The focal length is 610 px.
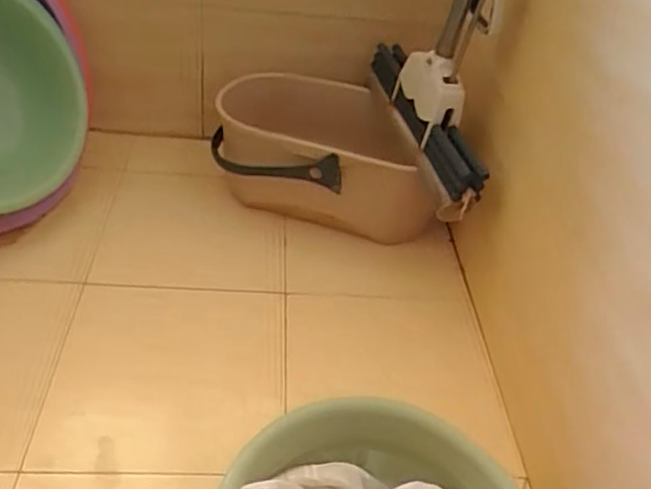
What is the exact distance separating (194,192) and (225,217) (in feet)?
0.295

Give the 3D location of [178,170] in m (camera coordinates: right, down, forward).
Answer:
(-0.281, -0.141, 1.157)

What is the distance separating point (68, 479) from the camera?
68.6 cm

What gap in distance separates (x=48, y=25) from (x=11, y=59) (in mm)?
82

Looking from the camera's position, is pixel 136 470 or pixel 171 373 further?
pixel 171 373

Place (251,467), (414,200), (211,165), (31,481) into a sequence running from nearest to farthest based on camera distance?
(251,467) → (31,481) → (414,200) → (211,165)

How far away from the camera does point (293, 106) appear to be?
1.138 metres

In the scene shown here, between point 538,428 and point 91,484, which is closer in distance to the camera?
point 91,484

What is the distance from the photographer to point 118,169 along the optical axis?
1.190 metres

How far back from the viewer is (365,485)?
2.077 feet

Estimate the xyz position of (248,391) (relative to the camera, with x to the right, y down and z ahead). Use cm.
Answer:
(-10.5, 20.0, 82.8)

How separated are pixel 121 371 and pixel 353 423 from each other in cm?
35.1

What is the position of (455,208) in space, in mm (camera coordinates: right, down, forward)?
(185, -51, 870)

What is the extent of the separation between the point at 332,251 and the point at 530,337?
365mm

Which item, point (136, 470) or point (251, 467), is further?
point (136, 470)

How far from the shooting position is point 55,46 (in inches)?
39.40

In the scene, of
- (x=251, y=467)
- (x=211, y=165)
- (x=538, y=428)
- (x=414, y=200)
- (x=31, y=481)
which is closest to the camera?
(x=251, y=467)

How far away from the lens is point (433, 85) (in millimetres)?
945

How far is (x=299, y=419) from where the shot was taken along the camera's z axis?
0.631 meters

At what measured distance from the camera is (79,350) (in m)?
0.857

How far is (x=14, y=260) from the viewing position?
36.94 inches

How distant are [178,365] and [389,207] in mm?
417

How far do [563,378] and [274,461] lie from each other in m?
0.360
